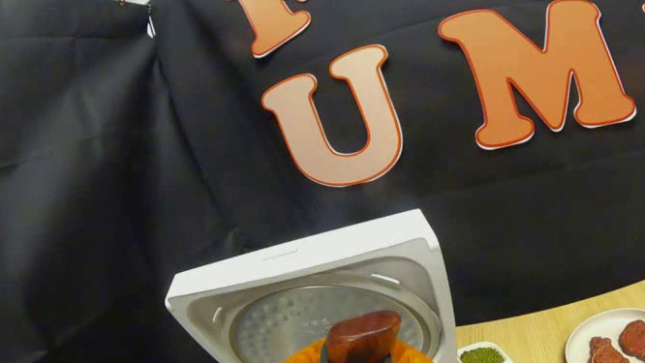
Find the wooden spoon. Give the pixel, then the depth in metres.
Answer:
(362,354), 0.103 metres

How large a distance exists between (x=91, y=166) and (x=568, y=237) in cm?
102.0

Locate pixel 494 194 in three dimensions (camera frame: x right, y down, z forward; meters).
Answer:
(0.345, 0.025, 0.561)

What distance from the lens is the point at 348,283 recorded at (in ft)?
0.693

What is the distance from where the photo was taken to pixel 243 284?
0.666 feet

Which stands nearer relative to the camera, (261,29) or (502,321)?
(502,321)

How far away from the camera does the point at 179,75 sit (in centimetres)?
81.4

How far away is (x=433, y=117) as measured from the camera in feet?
1.927

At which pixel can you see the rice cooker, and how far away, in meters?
(319, 300), 0.225 meters

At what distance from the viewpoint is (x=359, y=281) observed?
20.9 centimetres

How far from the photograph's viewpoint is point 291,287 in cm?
21.9

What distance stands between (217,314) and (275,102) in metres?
0.606

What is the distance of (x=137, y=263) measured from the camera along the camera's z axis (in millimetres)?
548

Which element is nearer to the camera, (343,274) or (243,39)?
(343,274)

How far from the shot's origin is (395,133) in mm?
628

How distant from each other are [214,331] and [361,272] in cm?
15.2

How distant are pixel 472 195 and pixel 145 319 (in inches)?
28.97

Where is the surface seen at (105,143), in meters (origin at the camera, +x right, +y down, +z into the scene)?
(-0.487, -0.103, 0.568)

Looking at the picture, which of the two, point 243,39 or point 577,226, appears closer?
point 577,226
